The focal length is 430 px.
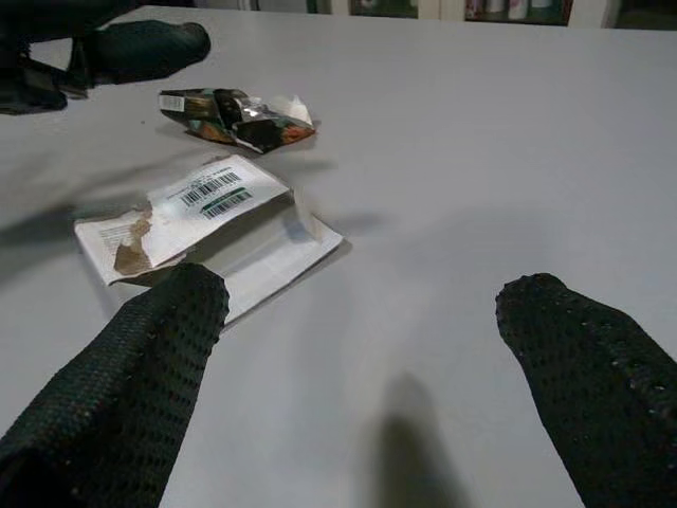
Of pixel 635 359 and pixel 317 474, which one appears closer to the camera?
pixel 635 359

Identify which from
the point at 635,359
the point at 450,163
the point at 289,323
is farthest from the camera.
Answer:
the point at 450,163

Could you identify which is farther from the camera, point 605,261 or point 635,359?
point 605,261

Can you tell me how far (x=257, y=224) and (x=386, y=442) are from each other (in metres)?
0.133

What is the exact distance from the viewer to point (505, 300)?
100 mm

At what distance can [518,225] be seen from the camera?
21.6cm

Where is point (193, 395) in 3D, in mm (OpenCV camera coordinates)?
(-28, 28, 83)

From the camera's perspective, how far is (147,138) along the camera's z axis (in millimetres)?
369

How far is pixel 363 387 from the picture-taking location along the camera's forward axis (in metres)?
0.157

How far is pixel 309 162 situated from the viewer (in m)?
0.297

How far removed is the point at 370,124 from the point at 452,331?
208 millimetres

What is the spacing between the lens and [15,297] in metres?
0.223

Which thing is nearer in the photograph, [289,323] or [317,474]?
[317,474]

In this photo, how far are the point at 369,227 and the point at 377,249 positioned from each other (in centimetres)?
1.9

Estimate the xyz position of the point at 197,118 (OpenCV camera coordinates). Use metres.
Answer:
(-0.111, -0.104, 0.334)

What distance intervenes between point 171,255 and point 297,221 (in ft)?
0.224

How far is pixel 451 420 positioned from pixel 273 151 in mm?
233

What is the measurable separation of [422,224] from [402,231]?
0.45 inches

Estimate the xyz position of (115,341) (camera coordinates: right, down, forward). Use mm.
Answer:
(-35, 14, 67)

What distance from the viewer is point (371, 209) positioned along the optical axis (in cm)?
24.4

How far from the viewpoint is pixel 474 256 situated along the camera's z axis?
0.203 metres

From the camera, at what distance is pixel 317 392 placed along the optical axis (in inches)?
6.22

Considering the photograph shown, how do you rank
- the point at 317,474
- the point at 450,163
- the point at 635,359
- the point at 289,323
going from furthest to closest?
the point at 450,163 > the point at 289,323 > the point at 317,474 > the point at 635,359
